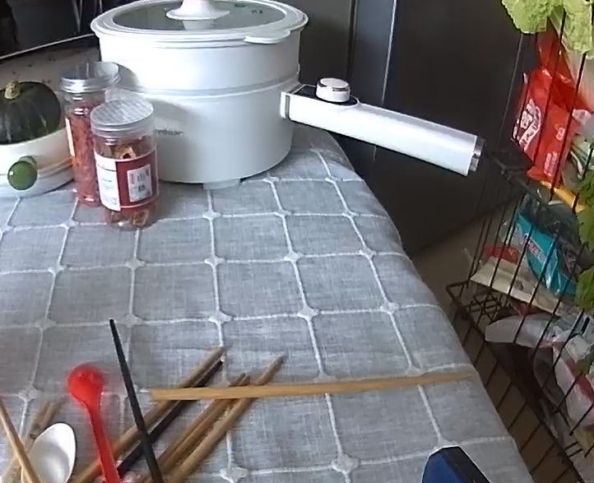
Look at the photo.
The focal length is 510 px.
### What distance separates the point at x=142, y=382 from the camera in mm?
339 mm

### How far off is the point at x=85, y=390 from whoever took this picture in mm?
316 mm

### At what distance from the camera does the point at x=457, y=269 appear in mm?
972 mm

